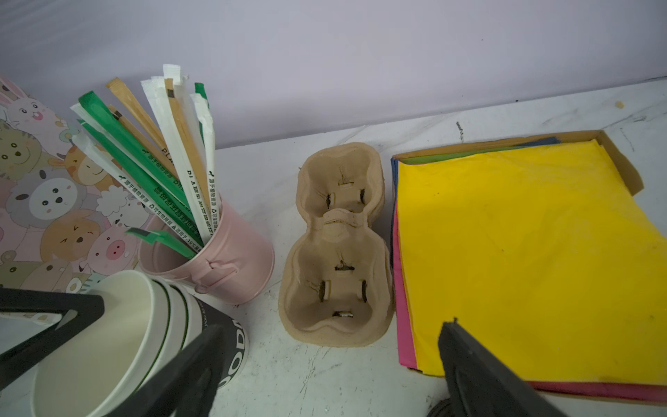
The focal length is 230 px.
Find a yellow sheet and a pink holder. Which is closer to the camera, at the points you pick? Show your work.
Yellow sheet: at (533, 251), depth ~ 20.0 cm
Pink holder: at (230, 270), depth ~ 24.6 cm
Comparison: 20.0 < 24.6
Closer to the camera: yellow sheet
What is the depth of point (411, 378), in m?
0.215
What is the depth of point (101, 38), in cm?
37.0
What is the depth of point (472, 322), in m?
0.182
